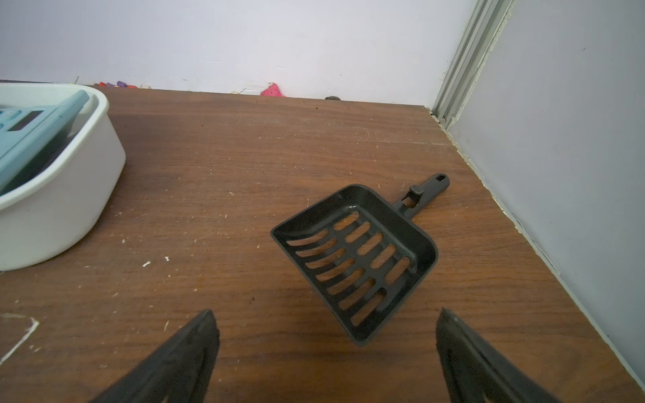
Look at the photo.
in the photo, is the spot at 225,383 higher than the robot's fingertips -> No.
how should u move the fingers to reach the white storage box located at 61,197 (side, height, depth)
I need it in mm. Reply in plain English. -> To land the fingertips on the white storage box located at 61,197, translate the gripper 185 mm to the left, 16 mm up and 77 mm forward.
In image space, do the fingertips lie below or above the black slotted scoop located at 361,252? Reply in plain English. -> In the photo, the fingertips are below the black slotted scoop located at 361,252.
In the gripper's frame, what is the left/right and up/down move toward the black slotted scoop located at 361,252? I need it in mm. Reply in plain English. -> The alignment correction needed for the black slotted scoop located at 361,252 in the gripper's frame is 33 mm to the right and 48 mm down.
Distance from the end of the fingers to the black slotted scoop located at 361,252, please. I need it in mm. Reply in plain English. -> Measured at the fingertips, my distance to the black slotted scoop located at 361,252 is 117 mm.
